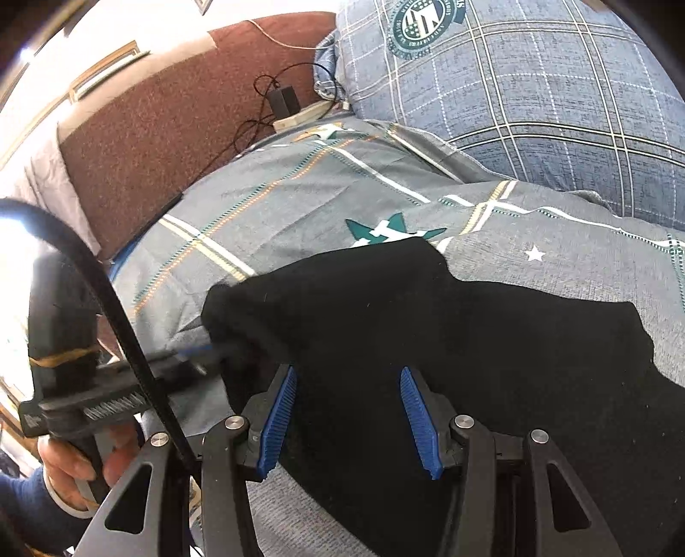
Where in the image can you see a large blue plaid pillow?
(535, 94)

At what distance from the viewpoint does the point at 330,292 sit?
157mm

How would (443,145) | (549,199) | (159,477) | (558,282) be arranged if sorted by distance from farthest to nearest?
(443,145)
(549,199)
(558,282)
(159,477)

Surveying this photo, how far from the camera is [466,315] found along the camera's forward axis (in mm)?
135

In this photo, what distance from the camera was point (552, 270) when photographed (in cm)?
15.4

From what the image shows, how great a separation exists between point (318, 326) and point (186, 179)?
0.459 metres

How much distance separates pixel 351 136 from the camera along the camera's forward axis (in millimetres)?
330

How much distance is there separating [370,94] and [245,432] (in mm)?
491

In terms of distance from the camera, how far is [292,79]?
1.353 ft

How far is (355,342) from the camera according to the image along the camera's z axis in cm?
14.1

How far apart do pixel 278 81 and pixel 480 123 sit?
0.419m

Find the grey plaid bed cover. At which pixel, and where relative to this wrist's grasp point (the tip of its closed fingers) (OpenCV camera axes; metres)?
(274, 206), offset (-0.080, -0.146, 0.152)

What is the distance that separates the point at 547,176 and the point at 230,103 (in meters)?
0.563

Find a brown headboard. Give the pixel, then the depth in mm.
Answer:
(171, 120), 331 mm

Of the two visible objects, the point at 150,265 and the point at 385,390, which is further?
the point at 150,265

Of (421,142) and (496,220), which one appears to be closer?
(496,220)

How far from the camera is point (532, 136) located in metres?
0.216

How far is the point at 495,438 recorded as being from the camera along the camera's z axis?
0.068 metres

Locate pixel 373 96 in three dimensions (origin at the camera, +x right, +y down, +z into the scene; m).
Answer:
(0.050, -0.351, 0.349)

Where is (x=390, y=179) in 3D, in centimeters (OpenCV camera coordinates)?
(6.0, -15.8, 31.3)

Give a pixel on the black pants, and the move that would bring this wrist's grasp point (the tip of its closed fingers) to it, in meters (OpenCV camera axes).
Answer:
(428,326), offset (0.044, -0.024, 0.007)
